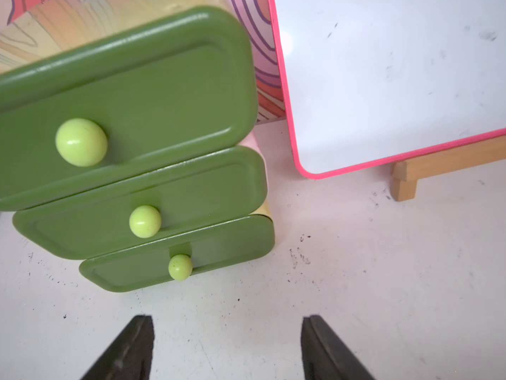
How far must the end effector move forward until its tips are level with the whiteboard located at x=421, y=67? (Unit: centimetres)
18.9 cm.
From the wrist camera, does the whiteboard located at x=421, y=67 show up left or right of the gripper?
Right.
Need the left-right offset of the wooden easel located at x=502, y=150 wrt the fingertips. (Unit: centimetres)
Right by 27.6 cm.
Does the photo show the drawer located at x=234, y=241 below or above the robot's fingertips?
Above.
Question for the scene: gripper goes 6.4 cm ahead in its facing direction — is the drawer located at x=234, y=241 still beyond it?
Yes.
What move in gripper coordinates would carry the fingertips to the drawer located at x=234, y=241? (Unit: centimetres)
Right by 0.2 cm, then down by 6.2 cm, then forward by 13.4 cm.
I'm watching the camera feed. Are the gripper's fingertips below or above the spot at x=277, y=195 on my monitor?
Below.
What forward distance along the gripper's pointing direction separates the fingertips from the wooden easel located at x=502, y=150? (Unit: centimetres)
17.6 cm.
